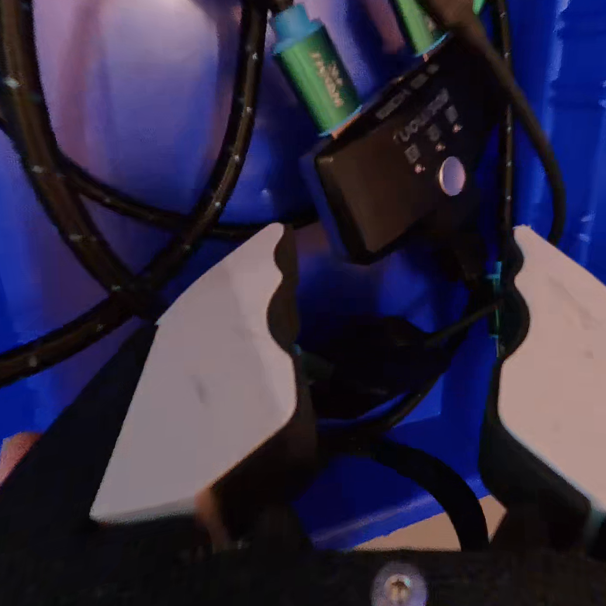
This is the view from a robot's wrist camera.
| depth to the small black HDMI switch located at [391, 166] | 14 centimeters |
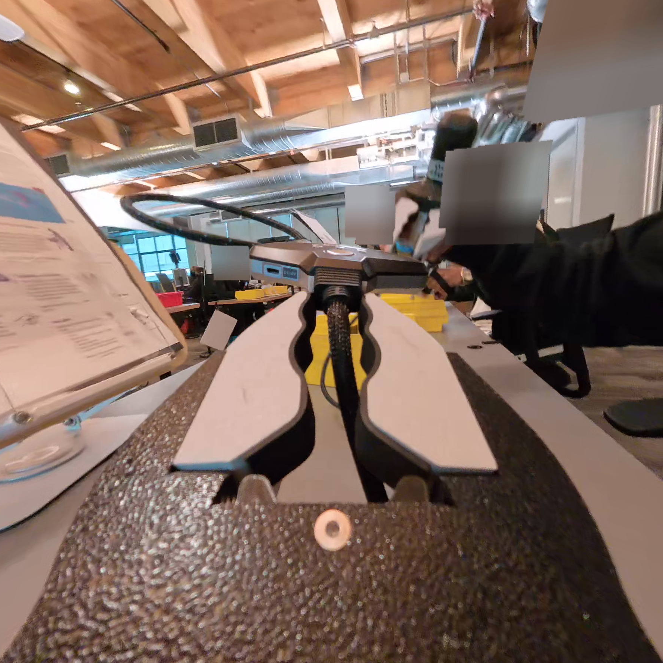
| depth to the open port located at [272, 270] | 16 centimeters |
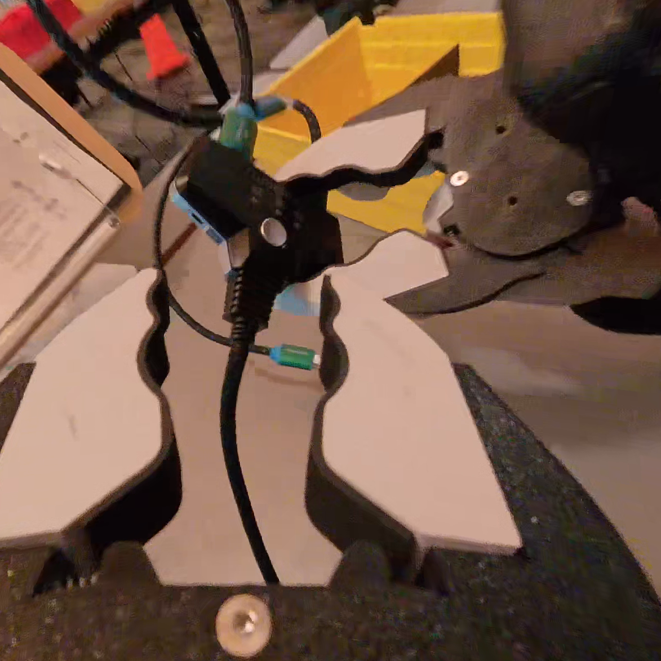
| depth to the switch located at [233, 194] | 20 centimeters |
